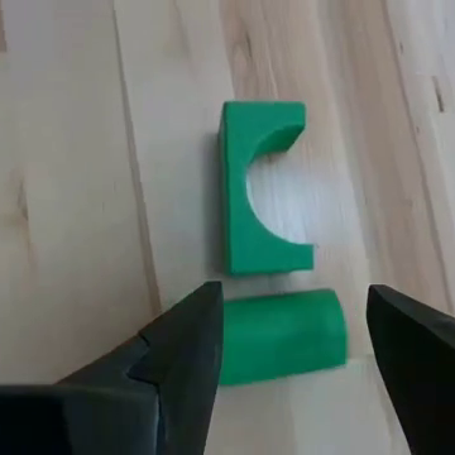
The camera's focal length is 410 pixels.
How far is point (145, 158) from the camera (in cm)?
16.5
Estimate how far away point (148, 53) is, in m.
0.169
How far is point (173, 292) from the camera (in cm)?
16.1
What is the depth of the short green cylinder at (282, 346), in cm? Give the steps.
True size ≈ 2.8 cm
Edge pixels: (276, 295), (286, 376)
Size in pixels = √((286 − 276)² + (376 − 295)²) = 82 px
Depth = focal length × true size / size in pixels = 410 × 2.8 / 82 = 14.0 cm
